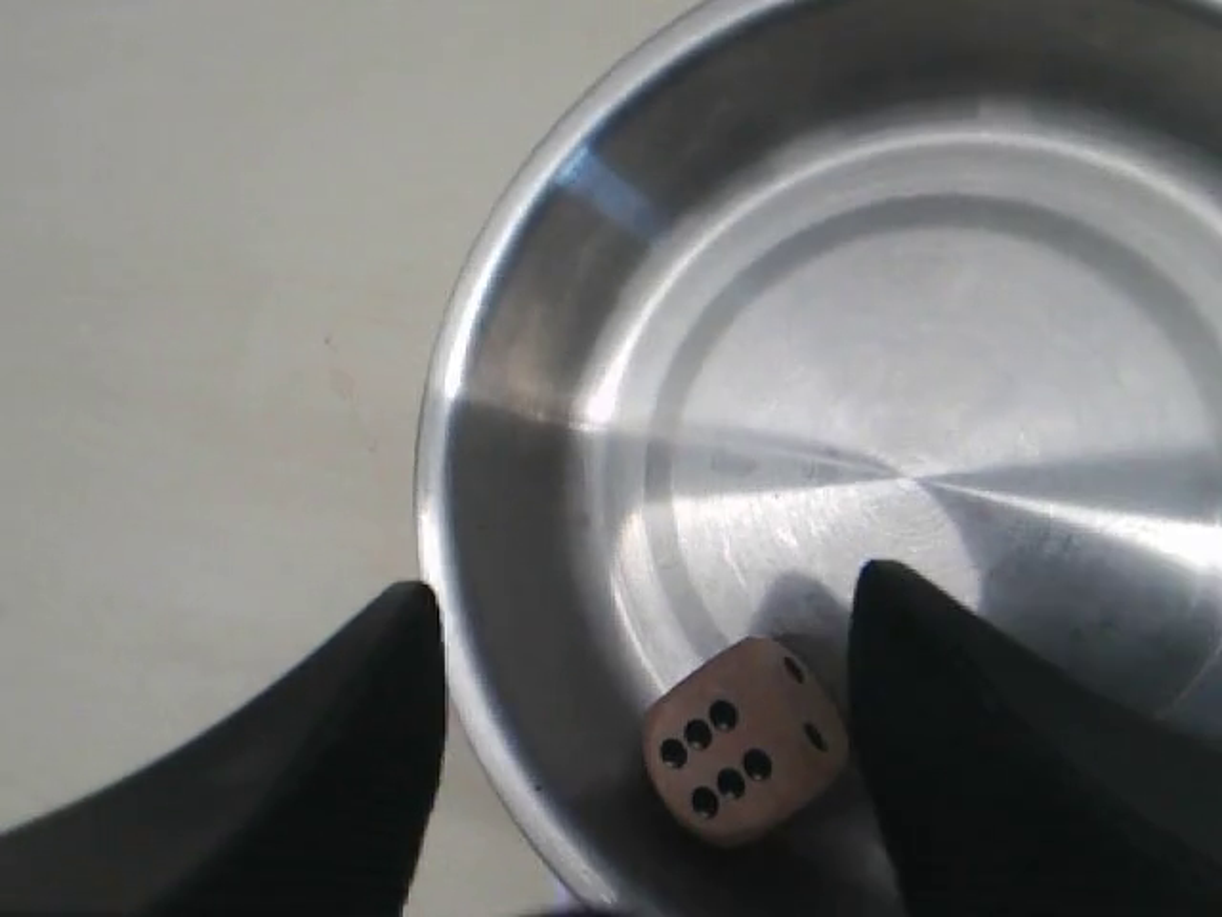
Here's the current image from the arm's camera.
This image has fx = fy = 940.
The estimated width of the die is 3.6 cm.
From where the picture was taken, the die is about 16.5 cm away.
